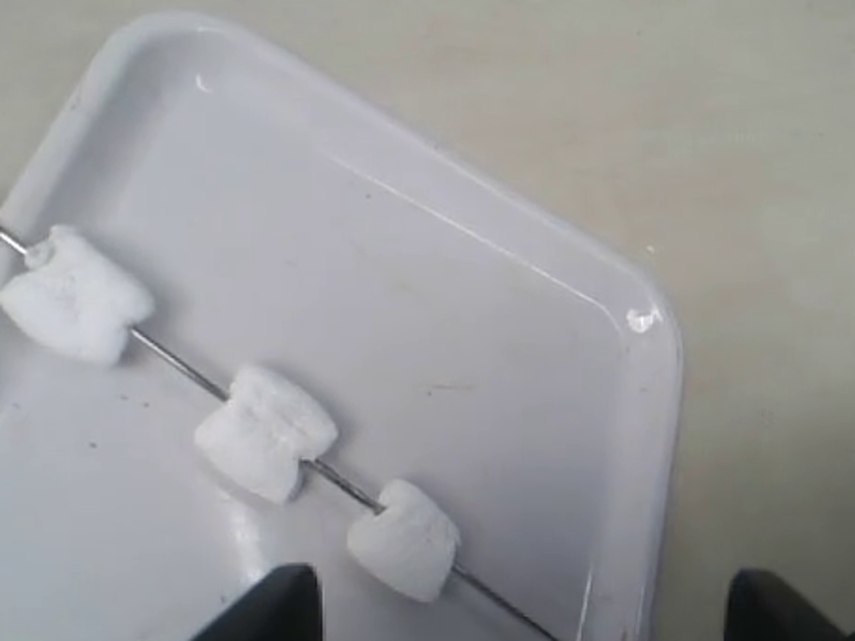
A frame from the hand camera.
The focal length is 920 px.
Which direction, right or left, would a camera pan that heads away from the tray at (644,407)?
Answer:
Left
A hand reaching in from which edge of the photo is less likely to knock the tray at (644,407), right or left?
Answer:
Left
